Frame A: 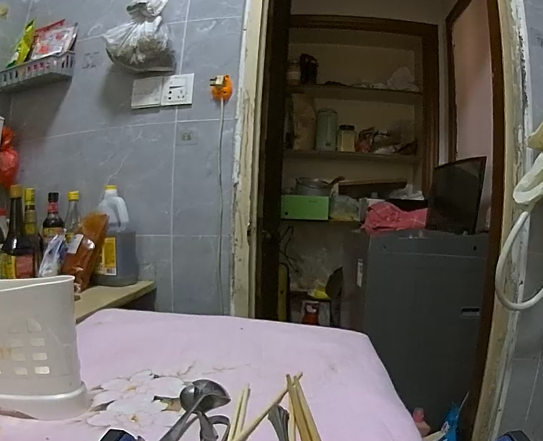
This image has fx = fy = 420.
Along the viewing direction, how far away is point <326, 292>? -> 2.00m.
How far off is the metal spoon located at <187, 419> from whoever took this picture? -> 0.35m.
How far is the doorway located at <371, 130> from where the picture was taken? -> 2.29m.
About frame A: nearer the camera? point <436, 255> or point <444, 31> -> Point <436, 255>.
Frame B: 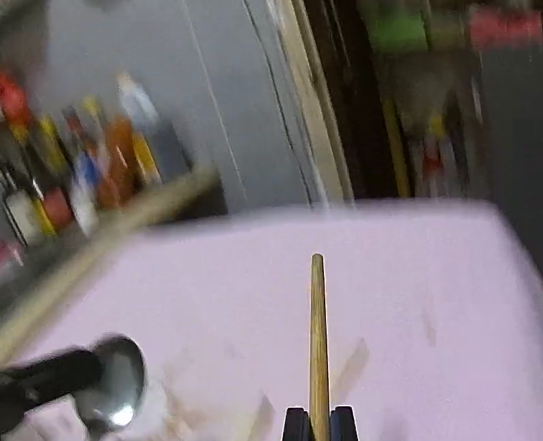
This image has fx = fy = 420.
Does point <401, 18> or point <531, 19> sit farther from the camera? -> Point <401, 18>.
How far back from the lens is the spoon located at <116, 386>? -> 0.18m.
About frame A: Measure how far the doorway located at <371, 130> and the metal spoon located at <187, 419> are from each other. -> 2.16m.
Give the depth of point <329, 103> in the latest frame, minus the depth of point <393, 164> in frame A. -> -1.45m.
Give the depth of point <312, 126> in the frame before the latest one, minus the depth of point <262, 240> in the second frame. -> 1.88m.
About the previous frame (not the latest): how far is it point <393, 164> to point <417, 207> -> 0.33m.
